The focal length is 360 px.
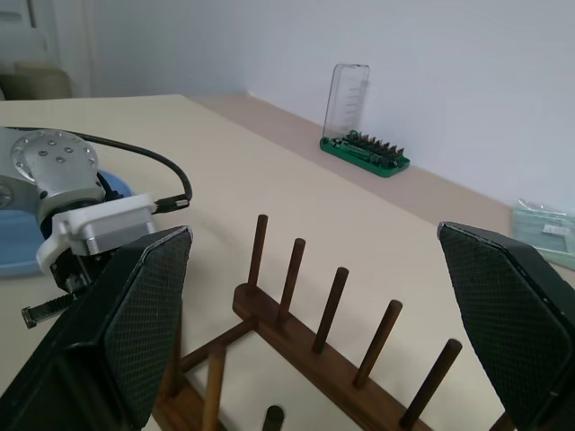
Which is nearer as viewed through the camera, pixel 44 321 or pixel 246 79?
pixel 44 321

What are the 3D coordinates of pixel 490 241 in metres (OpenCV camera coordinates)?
(0.047, 0.006, 0.080)

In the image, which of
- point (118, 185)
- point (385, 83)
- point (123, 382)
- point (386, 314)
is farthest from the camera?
point (385, 83)

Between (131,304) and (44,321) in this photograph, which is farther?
(44,321)

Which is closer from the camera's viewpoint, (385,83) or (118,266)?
(118,266)

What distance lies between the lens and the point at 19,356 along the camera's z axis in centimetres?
23.0

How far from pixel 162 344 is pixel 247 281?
25.5cm

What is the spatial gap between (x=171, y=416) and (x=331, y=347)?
0.420 feet

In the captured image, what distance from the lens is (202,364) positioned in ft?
0.821

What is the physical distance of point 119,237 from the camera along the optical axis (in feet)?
0.671

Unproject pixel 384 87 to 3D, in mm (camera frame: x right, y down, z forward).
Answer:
(204, -260, 712)

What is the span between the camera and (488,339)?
7.9 cm

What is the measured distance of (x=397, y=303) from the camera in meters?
0.238

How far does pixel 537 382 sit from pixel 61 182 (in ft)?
0.869

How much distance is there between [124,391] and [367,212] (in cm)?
45.8

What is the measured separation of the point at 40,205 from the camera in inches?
9.04

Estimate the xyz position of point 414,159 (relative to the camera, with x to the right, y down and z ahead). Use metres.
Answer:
(0.266, -0.115, 0.714)

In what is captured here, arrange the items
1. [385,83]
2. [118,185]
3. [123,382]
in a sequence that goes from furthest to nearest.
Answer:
1. [385,83]
2. [118,185]
3. [123,382]

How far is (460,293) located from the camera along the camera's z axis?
0.091 meters

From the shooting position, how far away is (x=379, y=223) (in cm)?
47.4

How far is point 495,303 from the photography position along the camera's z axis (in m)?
0.076

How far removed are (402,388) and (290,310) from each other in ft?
0.349
